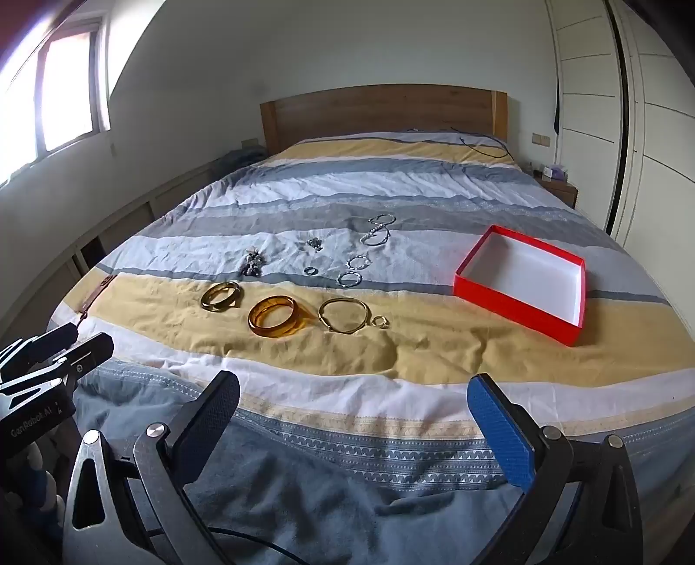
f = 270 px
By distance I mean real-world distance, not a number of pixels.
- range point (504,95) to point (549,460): 214.4 cm
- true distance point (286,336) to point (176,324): 21.6 cm
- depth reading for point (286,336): 34.3 cm
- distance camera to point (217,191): 109.1 cm
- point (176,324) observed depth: 38.3 cm
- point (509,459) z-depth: 6.3 cm
